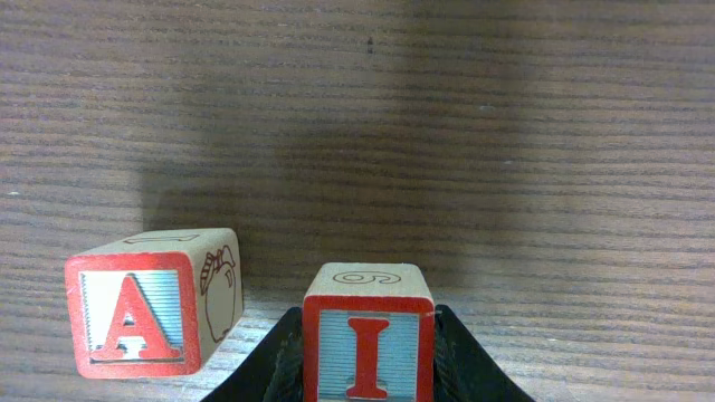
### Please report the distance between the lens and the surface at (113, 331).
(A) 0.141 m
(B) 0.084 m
(B)

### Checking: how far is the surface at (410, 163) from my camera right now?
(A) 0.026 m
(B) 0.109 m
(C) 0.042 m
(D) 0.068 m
(B)

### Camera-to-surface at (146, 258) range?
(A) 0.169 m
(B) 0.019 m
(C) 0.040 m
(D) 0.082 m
(D)

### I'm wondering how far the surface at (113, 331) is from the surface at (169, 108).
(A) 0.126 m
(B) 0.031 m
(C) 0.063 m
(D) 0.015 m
(C)

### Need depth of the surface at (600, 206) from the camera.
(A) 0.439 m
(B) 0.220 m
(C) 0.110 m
(C)

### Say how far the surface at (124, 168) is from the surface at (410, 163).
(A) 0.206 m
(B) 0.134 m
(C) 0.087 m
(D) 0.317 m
(C)

